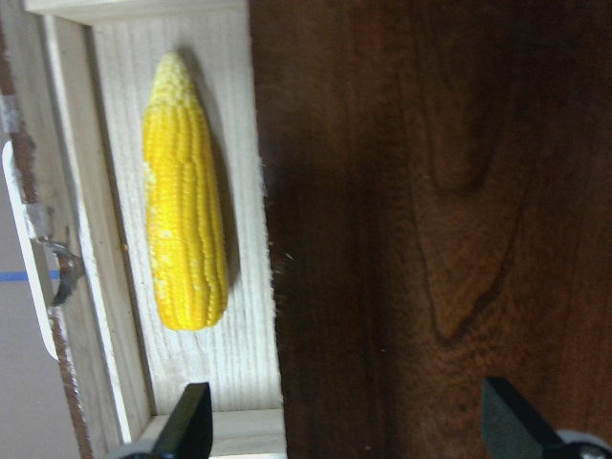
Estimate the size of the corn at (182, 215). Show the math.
Real span: about 18.2 cm
Edge pixels: (165, 56), (195, 329)
Span in the image = sqrt((195 - 165)^2 + (329 - 56)^2) = 275 px
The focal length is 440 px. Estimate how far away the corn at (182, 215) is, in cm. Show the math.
Depth = focal length * real span / span in the image = 440 * 18.2 / 275 = 29.1 cm
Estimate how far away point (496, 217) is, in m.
0.237
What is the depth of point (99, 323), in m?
0.316
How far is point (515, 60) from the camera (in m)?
0.219
